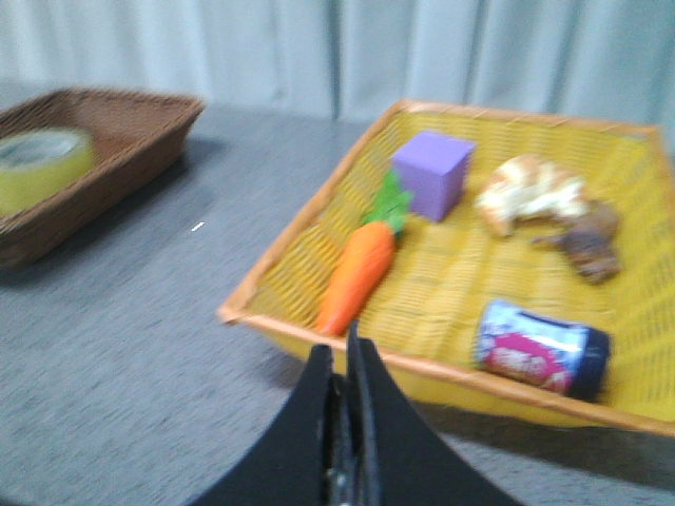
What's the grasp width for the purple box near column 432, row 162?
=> About 7.5 cm
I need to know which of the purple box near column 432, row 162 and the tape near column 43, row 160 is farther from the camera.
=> The tape
